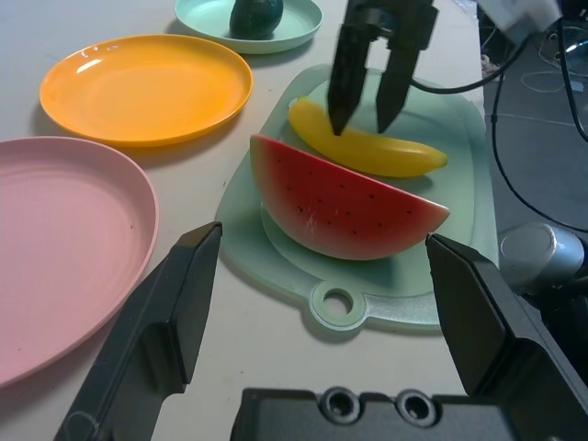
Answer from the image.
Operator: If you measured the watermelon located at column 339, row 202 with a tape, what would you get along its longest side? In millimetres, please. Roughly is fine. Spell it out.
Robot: One hundred one millimetres.
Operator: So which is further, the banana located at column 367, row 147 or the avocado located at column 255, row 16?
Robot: The avocado.
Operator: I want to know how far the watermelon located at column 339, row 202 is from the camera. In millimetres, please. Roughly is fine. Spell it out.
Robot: Two hundred eight millimetres.
